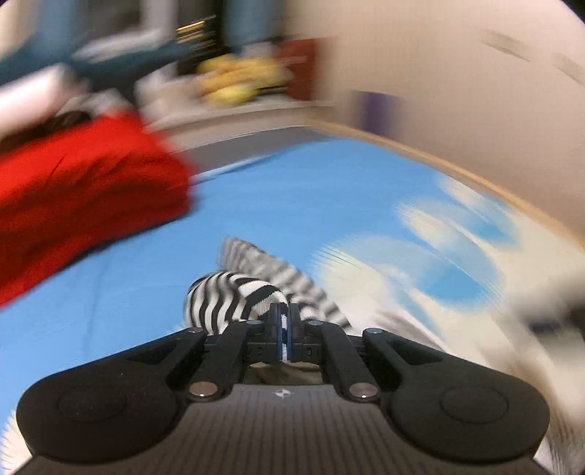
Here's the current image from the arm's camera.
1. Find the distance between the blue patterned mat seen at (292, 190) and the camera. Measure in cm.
Around 70.0 cm.
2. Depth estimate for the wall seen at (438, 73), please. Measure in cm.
97.9 cm, roughly.
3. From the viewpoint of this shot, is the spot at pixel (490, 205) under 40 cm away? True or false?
False
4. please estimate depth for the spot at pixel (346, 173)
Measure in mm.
Somewhere near 802 mm.
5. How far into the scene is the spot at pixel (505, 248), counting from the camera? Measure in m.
Approximately 0.527 m.
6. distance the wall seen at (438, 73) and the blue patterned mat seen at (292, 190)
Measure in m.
Roughly 1.050 m.
